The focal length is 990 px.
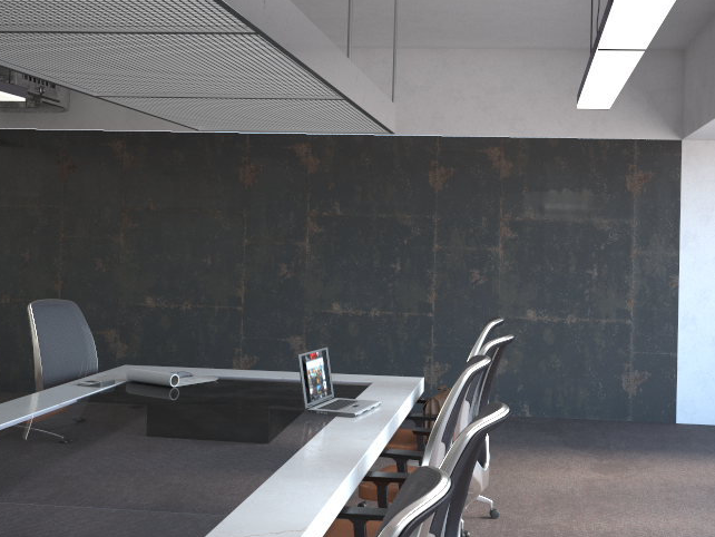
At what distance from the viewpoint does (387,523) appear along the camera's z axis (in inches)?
66.4

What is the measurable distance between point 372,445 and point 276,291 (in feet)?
17.4

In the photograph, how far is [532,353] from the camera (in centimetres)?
895

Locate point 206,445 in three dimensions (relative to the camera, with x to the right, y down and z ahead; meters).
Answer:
(-0.61, 0.71, 4.09)

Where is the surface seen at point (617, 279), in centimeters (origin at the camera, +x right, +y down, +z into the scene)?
(235, 10, 879)

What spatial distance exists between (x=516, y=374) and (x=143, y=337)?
3533mm

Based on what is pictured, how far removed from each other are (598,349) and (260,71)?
5.45 metres

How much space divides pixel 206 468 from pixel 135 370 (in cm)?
214

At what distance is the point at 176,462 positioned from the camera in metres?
3.78

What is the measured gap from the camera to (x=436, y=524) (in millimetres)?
2461

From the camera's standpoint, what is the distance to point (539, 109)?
29.1 ft

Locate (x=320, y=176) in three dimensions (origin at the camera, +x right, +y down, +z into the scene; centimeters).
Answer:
(-35, -86, 924)

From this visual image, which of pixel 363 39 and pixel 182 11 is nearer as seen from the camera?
pixel 182 11

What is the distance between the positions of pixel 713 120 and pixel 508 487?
3142mm

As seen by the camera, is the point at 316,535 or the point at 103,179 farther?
the point at 103,179

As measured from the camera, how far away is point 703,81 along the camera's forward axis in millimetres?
7598

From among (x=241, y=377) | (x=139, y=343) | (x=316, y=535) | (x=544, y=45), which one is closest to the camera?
(x=316, y=535)

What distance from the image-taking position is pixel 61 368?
6.06 meters

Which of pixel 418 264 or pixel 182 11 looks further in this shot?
pixel 418 264

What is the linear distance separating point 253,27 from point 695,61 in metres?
5.74

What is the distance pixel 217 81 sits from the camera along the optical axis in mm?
4673

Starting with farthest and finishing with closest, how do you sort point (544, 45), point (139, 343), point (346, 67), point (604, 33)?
point (139, 343) → point (544, 45) → point (346, 67) → point (604, 33)

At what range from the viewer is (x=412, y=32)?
835cm
